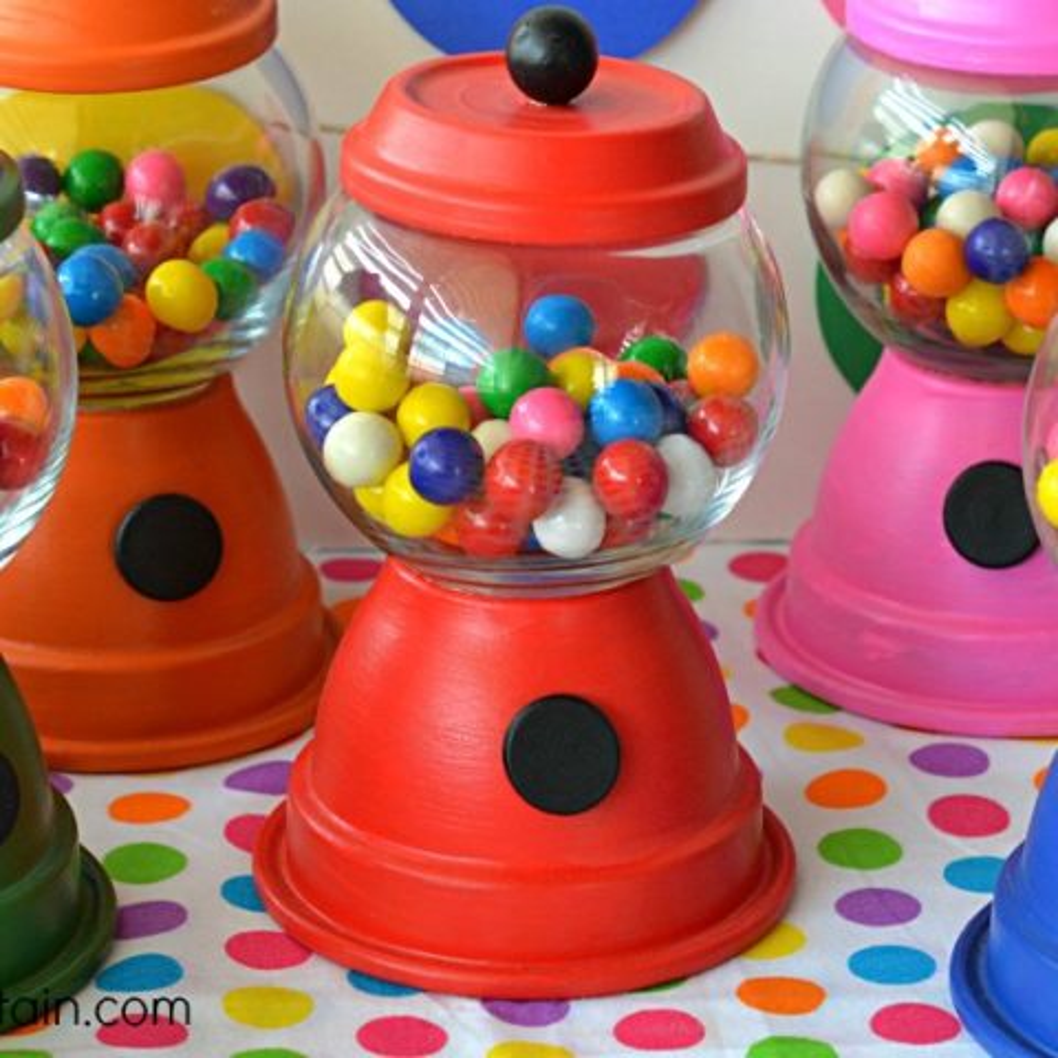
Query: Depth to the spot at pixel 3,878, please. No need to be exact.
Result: The scene depth at the spot at pixel 3,878 is 34 inches.
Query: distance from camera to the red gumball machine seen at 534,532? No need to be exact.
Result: Seen from the camera, the red gumball machine seen at 534,532 lies at a depth of 34 inches.
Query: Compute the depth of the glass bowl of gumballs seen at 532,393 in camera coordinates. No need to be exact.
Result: The glass bowl of gumballs seen at 532,393 has a depth from the camera of 33 inches.
